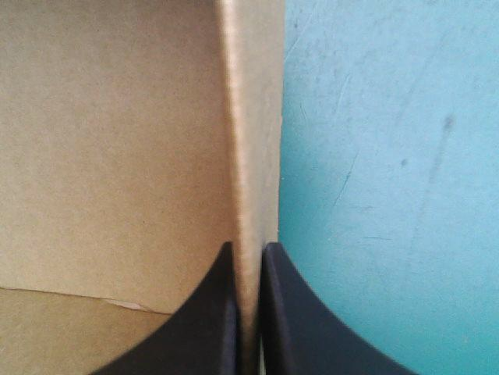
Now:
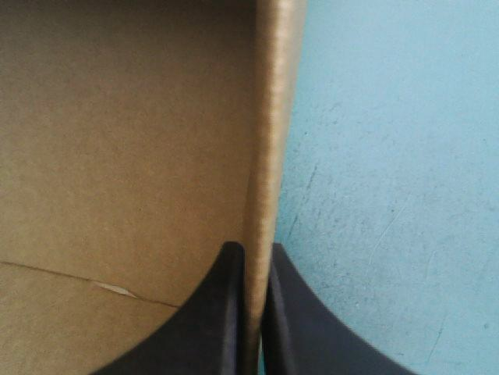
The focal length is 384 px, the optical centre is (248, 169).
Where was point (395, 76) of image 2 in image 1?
out of view
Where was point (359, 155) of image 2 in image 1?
out of view
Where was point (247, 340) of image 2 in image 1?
on the gripper
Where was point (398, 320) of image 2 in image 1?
[302, 167]
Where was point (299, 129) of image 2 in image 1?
out of view
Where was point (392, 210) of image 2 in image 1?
[294, 29]
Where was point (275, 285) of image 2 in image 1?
on the gripper
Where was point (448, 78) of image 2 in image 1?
out of view
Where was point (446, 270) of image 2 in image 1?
[360, 99]
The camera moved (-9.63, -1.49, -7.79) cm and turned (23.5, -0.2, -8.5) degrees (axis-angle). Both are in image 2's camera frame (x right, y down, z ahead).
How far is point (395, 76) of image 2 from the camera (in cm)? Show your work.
Match in image 1: out of view, so can't triangulate
Depth ≈ 41.2 cm
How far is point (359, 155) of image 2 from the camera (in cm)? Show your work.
Match in image 1: out of view, so can't triangulate
Depth ≈ 38.5 cm
